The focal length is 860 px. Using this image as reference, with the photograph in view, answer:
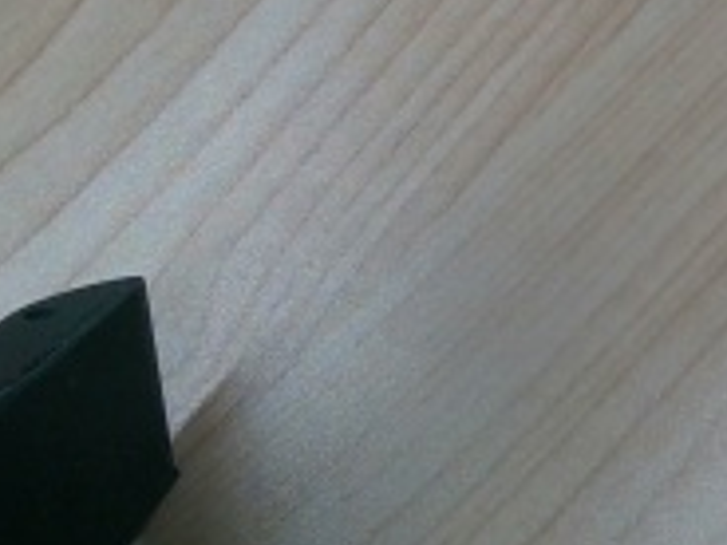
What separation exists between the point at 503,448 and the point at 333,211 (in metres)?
0.040

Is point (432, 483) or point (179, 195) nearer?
point (432, 483)

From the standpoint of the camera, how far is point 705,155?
0.114m

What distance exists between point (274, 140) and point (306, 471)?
0.048 m

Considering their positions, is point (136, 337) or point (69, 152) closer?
point (136, 337)

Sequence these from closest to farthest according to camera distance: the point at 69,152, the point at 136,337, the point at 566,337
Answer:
the point at 136,337, the point at 566,337, the point at 69,152

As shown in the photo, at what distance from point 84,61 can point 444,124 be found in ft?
0.181

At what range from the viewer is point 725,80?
0.119 meters

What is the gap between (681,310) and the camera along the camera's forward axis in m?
0.105

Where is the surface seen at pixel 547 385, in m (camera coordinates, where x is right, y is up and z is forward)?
(0.023, -0.014, 0.104)

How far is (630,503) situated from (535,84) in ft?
0.202

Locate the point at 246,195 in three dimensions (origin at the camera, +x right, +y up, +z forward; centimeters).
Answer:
(-1.5, 1.0, 12.3)

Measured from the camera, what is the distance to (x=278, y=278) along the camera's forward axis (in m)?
0.116

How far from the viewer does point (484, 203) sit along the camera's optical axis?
0.116 meters

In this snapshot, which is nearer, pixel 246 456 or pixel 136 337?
pixel 136 337

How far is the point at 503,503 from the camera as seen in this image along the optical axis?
0.323 feet

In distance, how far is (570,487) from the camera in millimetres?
98

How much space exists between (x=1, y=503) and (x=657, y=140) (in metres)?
0.091

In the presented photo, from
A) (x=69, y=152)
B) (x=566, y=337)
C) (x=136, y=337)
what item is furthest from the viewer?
(x=69, y=152)

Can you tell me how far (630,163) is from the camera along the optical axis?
4.54 inches

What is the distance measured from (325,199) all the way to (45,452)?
57mm

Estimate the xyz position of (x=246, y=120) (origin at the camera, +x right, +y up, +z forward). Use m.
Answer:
(-0.016, 0.022, 0.128)

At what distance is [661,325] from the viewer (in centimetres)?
10.5
